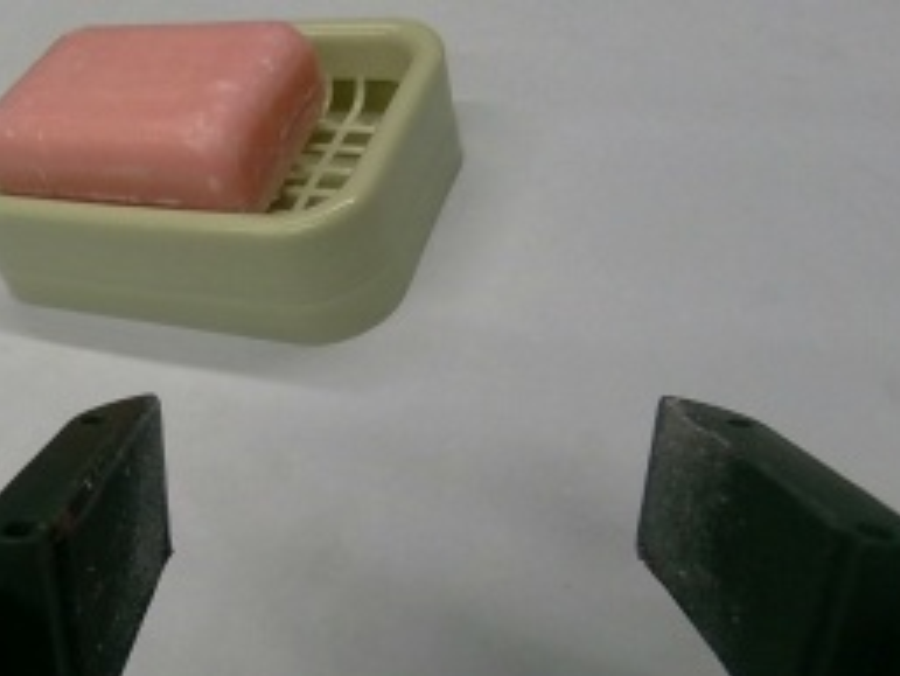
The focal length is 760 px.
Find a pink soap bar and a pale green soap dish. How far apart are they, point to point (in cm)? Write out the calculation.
Pink soap bar: pixel (159, 113), depth ≈ 17.2 cm
Pale green soap dish: pixel (295, 271), depth ≈ 16.4 cm
Gap across the image ≈ 4.9 cm
Depth gap = 17.2 - 16.4 = 0.8 cm
Distance = √(gap across the image² + depth gap²) = √(4.9² + 0.8²) = 5.0 cm
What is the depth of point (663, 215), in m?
0.181
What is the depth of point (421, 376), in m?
0.169
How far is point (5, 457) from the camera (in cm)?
18.2
